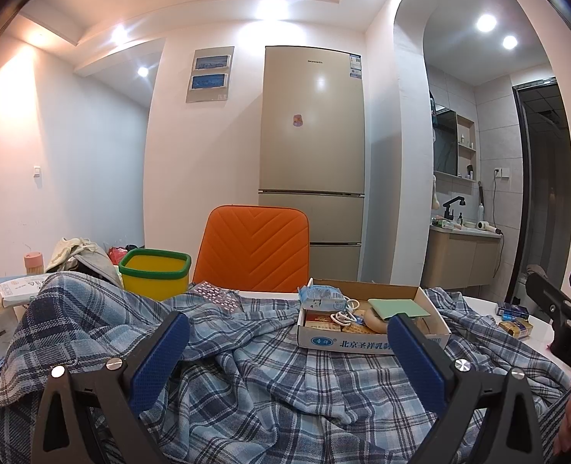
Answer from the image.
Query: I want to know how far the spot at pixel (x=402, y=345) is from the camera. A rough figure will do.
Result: Roughly 9 cm.
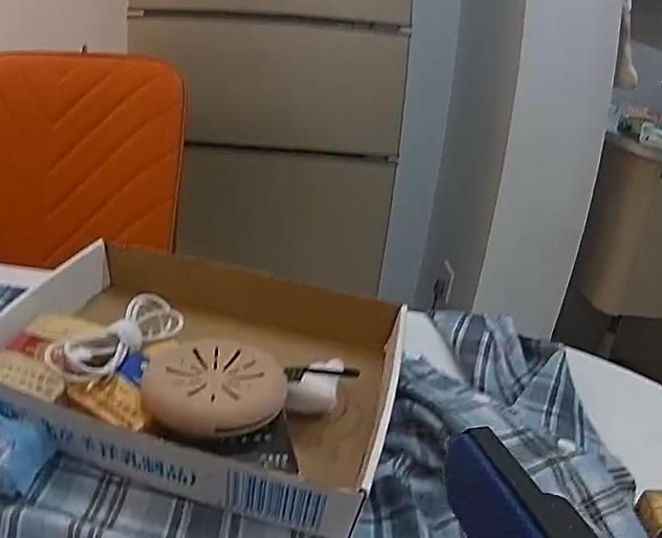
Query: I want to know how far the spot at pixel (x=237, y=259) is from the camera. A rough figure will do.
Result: Roughly 115 cm.
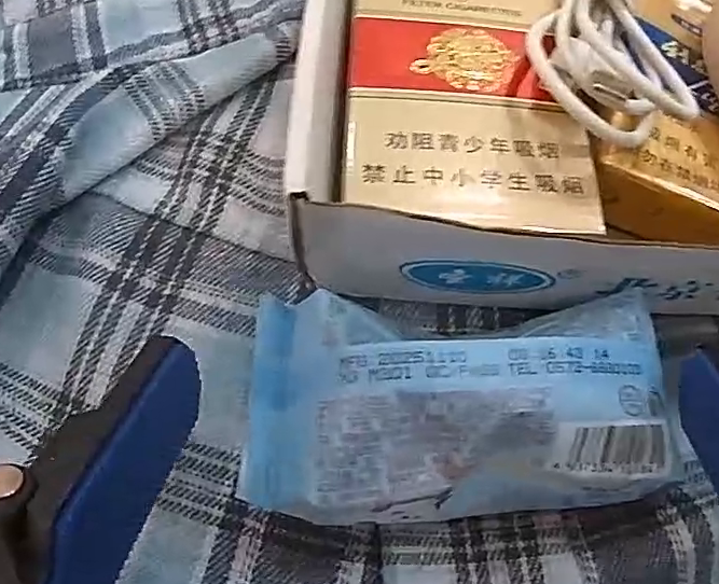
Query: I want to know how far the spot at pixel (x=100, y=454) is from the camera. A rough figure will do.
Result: Roughly 8 cm.
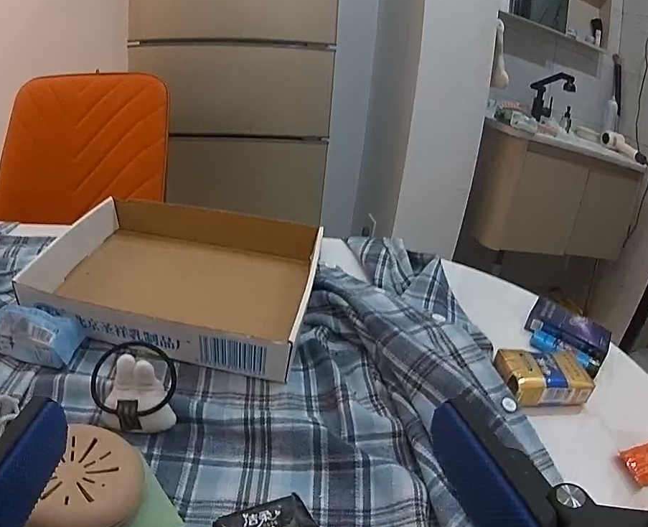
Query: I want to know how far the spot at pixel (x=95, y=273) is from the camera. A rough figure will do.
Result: Roughly 39 cm.
